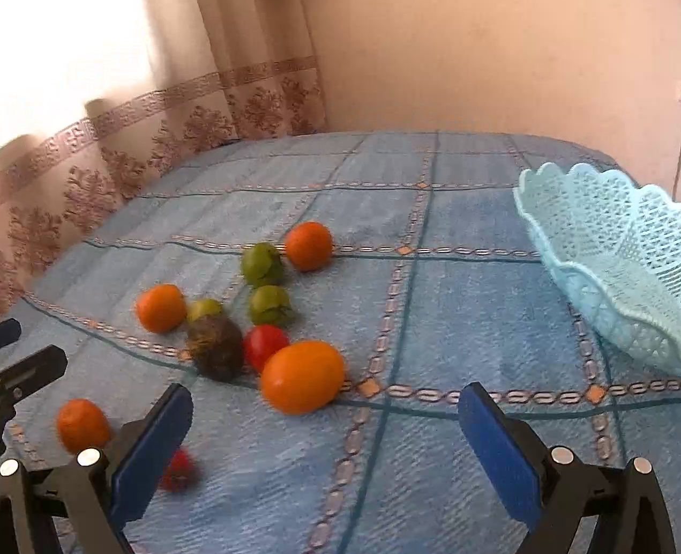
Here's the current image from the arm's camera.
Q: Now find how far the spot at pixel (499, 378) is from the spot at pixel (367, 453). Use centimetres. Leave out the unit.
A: 7.9
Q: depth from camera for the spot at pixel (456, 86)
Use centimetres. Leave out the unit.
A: 98.1
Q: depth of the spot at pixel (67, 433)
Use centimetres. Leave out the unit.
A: 12.7
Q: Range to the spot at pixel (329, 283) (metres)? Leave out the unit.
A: 0.243
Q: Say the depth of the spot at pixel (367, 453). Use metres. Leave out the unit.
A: 0.138
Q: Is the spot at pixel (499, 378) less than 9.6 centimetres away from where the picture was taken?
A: No
